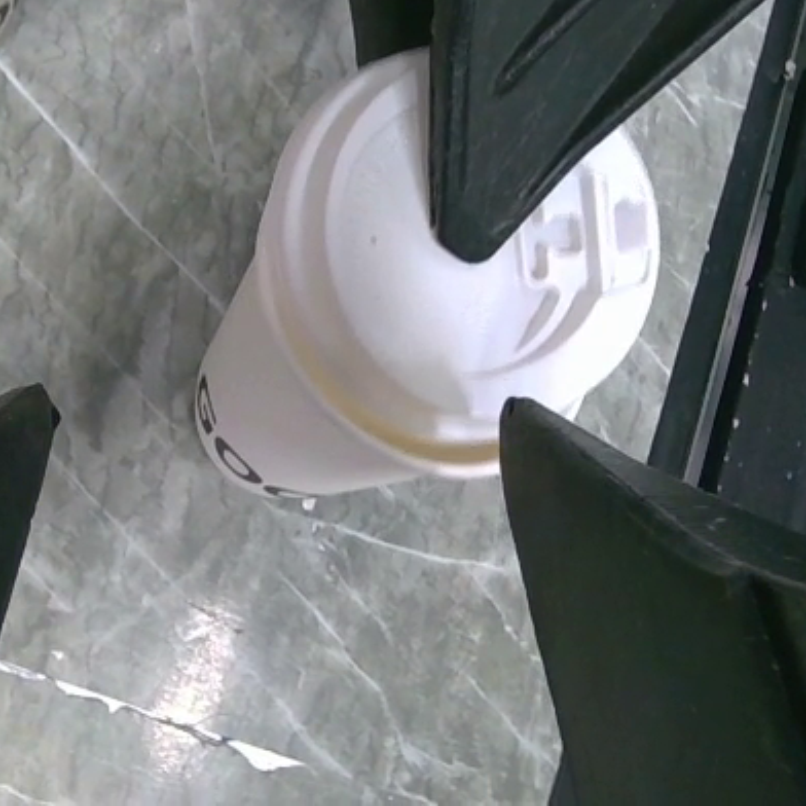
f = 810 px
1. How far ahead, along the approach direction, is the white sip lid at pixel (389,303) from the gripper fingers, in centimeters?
approximately 2.4 cm
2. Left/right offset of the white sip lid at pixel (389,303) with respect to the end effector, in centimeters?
right: 2.3 cm
